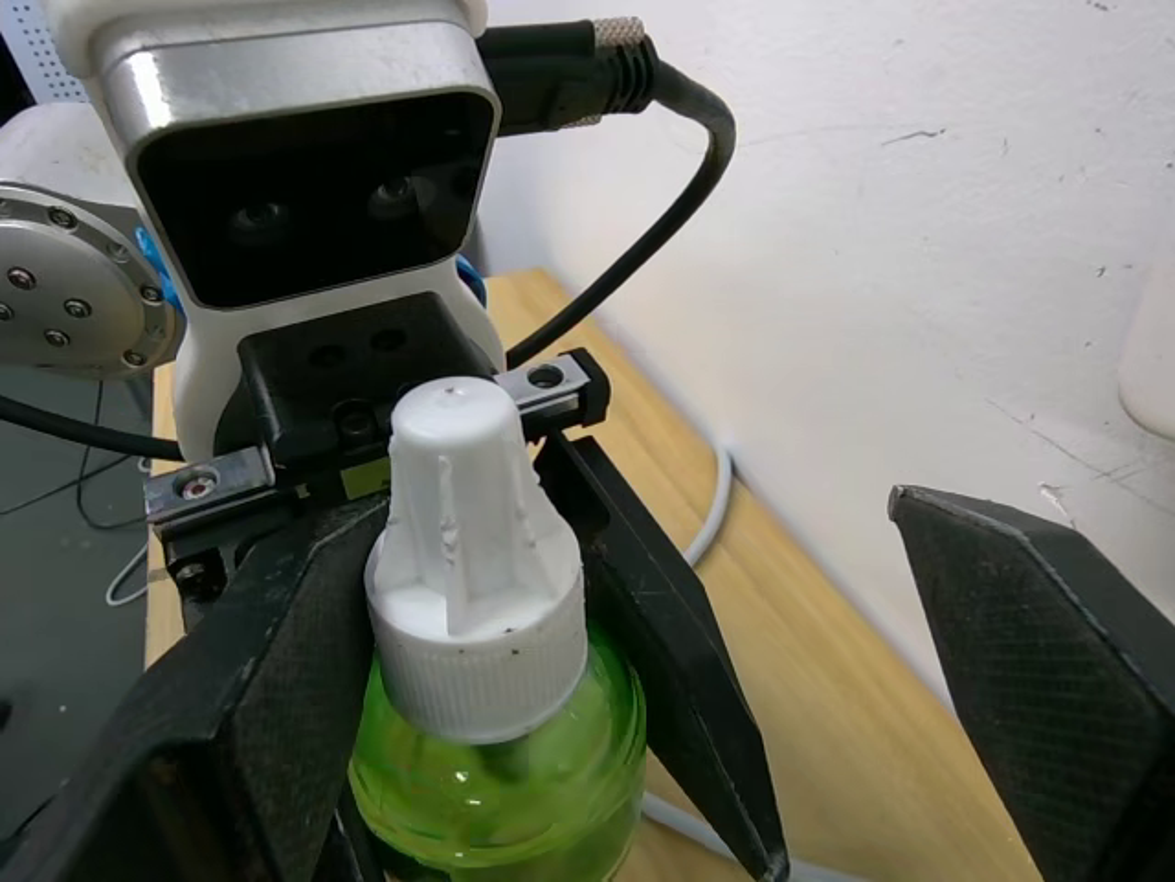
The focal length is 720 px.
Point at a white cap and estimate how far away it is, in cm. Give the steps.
Pixel: (474, 554)
Edges: (463, 377), (484, 744)
Size in the image = √((484 - 463)² + (744 - 377)²) = 368 px
True size ≈ 4.5 cm
Distance = focal length · true size / size in the image = 720 · 4.5 / 368 = 8.8 cm
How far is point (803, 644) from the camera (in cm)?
31.2
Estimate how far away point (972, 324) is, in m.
0.258
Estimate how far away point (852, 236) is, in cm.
29.7
